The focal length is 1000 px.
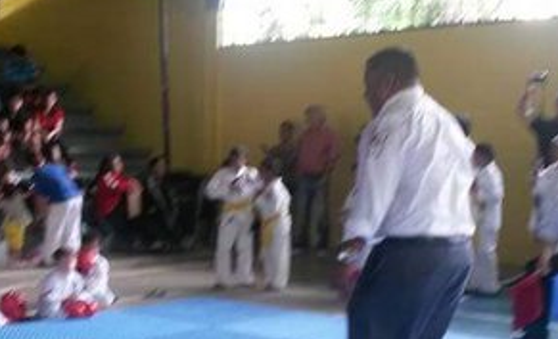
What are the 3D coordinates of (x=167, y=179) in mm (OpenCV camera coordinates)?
(-1483, 126, 13229)

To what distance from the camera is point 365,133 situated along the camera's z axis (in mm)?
4237

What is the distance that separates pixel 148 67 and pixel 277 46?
7.95ft

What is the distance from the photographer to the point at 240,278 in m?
9.86

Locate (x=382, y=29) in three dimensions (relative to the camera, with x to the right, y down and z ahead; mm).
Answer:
(1276, -1740, 12758)

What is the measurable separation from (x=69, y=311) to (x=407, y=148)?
4.41m

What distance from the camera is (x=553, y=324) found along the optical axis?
8177mm

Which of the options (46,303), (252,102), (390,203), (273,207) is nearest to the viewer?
(390,203)

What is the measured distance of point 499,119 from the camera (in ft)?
39.0

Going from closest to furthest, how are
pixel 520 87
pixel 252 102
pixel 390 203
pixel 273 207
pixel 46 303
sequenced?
pixel 390 203 < pixel 46 303 < pixel 273 207 < pixel 520 87 < pixel 252 102

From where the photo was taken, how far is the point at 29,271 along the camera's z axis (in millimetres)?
10397

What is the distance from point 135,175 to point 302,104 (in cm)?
246

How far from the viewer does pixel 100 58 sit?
16.0 m

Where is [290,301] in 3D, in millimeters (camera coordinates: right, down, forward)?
(103, 1203, 9058)

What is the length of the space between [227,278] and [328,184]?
12.4 feet

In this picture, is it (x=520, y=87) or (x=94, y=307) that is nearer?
(x=94, y=307)

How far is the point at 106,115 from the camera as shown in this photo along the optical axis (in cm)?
1594

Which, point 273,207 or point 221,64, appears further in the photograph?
point 221,64

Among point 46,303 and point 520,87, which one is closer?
point 46,303

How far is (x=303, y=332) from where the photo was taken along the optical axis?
7.58m

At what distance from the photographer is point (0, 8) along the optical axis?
56.3ft

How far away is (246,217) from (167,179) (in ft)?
12.2

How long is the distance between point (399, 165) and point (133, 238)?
349 inches
